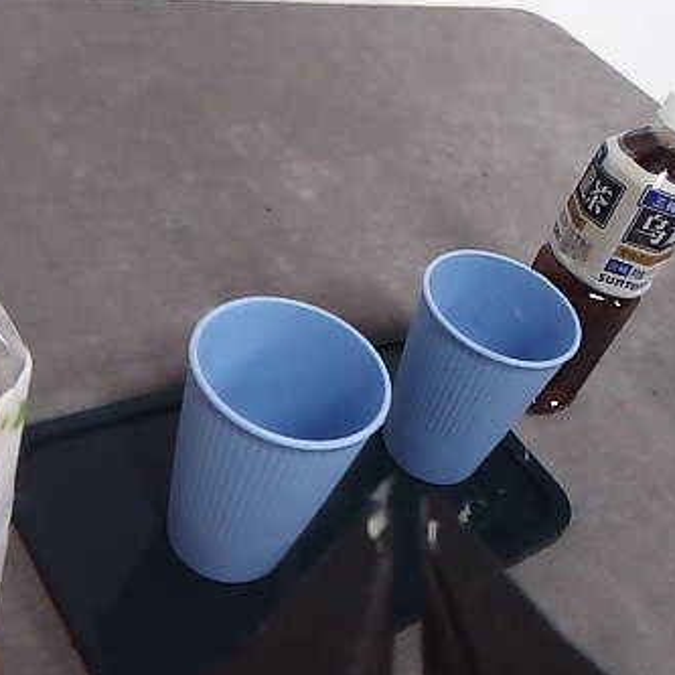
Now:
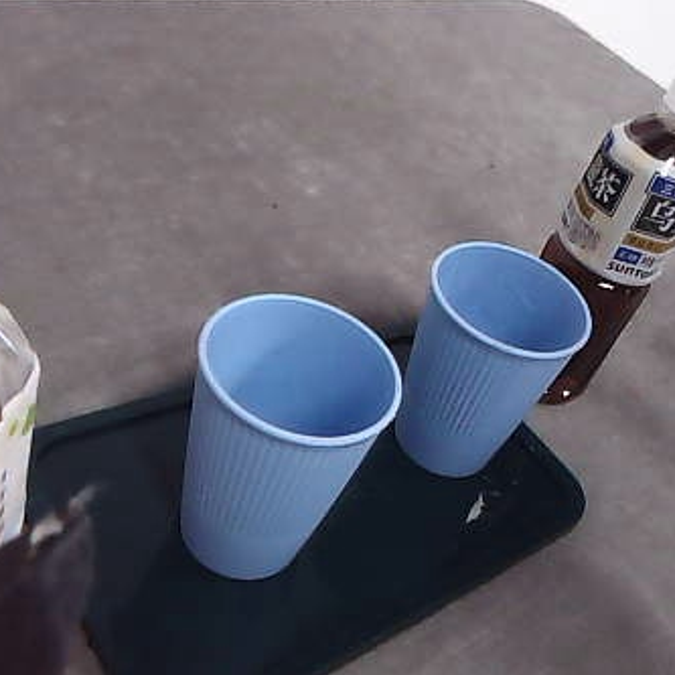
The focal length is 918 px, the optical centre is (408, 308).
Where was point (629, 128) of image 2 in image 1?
[623, 141]
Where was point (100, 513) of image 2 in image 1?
[87, 512]
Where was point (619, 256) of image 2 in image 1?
[610, 268]
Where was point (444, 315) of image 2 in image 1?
[435, 321]
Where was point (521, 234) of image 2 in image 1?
[514, 242]
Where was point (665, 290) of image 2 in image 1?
[655, 303]
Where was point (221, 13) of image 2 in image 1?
[220, 14]
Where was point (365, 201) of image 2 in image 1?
[359, 206]
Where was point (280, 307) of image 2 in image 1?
[272, 309]
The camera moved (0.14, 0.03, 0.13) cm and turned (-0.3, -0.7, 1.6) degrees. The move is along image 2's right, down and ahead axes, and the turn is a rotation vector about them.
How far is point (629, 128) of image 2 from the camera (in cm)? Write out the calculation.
In image 1: (623, 141)
Lens distortion: small
Corrected for the turn = (623, 141) rotated by (0.3, 0.7, -1.6) degrees = (630, 129)
Shift in x = 630 - 629 = 1 px, too small to triangulate
Estimated depth ~ 48.5 cm
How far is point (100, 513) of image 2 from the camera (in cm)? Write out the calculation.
In image 1: (87, 512)
Lens distortion: small
Corrected for the turn = (87, 512) rotated by (0.3, 0.7, -1.6) degrees = (106, 515)
Shift in x = 106 - 100 = 6 px, too small to triangulate
Estimated depth ~ 41.5 cm
